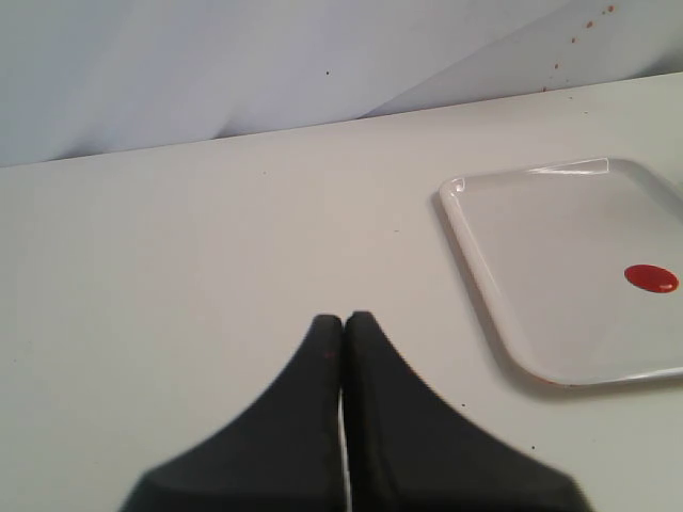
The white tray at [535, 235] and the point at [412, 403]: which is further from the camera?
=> The white tray at [535, 235], by depth.
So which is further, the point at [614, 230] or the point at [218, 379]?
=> Looks like the point at [614, 230].
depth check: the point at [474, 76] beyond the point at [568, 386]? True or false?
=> true
